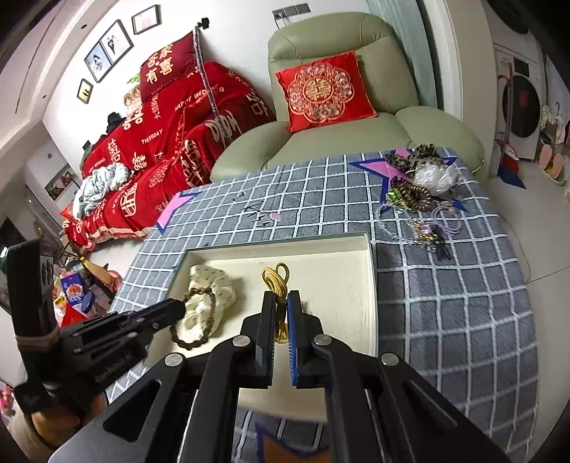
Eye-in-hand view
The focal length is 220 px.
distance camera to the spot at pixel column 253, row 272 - 1.0 feet
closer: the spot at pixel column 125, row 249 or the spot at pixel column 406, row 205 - The spot at pixel column 406, row 205
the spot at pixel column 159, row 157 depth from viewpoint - 5.0 feet
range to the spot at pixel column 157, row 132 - 4.7 feet
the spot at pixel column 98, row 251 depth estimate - 6.7 feet
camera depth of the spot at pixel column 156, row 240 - 1.6 feet
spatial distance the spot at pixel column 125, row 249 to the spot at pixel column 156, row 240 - 5.6 feet
